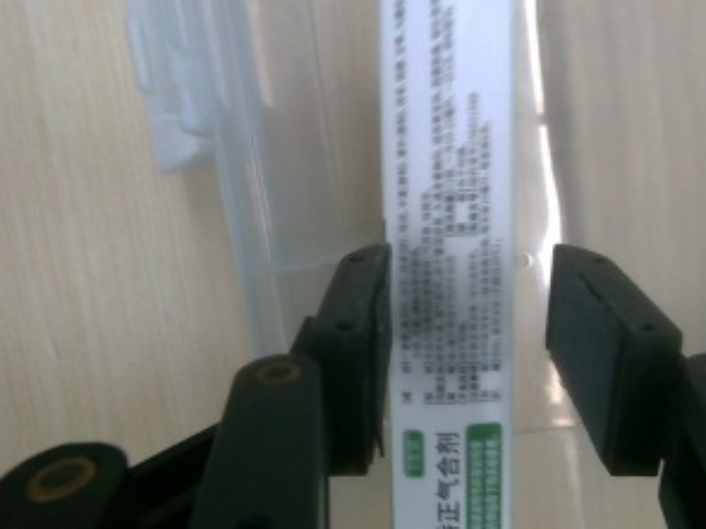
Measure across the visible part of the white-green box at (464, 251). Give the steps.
Actual size ≈ 2.6 cm
Endpoints: (391, 251), (513, 251)
Apparent size = 513 − 391 = 122 px
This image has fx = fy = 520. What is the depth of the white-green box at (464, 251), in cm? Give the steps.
Distance from the camera = focal length × actual size ÷ apparent size = 520 × 2.6 ÷ 122 = 11.1 cm
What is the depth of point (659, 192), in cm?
20.4
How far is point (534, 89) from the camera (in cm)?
19.8
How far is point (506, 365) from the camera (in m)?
0.115
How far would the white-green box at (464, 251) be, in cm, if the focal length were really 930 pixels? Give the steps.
Distance from the camera = focal length × actual size ÷ apparent size = 930 × 2.6 ÷ 122 = 19.8 cm
